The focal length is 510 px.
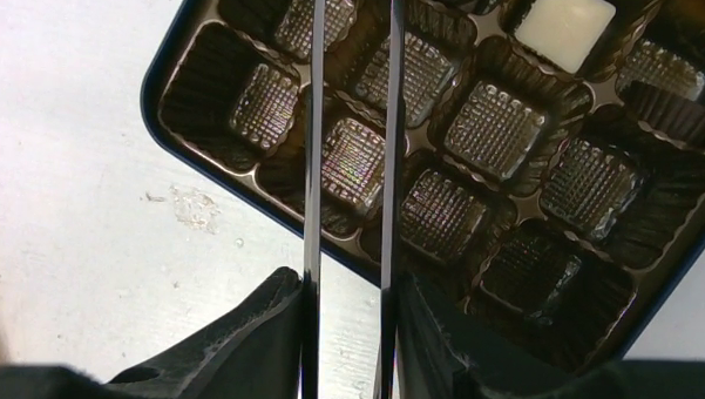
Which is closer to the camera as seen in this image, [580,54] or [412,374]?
[412,374]

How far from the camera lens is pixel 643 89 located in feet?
0.570

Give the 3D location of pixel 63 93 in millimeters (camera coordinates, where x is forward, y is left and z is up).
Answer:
(249, 140, 51)

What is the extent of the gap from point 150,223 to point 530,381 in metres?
0.213

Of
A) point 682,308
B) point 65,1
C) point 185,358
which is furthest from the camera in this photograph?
point 65,1

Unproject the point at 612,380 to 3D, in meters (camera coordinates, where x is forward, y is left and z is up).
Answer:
(0.033, -0.017, -0.012)

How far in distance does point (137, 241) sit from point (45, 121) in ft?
0.248

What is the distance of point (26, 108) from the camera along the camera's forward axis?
0.829 feet

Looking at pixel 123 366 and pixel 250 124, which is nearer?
pixel 250 124

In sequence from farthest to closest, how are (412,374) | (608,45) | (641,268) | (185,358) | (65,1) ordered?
(65,1)
(608,45)
(641,268)
(412,374)
(185,358)

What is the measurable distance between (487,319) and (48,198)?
0.216m

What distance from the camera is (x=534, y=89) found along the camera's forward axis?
190 millimetres

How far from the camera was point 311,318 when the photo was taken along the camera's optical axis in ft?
0.416

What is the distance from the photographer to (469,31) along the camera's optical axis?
6.85 inches

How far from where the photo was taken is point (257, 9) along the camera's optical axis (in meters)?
0.200

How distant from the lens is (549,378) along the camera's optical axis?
7.2 centimetres

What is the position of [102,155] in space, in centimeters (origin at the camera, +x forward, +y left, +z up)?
(24.7, 12.0, 2.1)

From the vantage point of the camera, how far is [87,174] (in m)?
0.248

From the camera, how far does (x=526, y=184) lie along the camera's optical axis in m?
0.176

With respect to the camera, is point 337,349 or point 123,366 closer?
point 337,349

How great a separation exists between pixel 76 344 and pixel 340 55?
19.4cm

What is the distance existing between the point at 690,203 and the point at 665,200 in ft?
0.055

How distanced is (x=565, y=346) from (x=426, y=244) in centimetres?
6.7
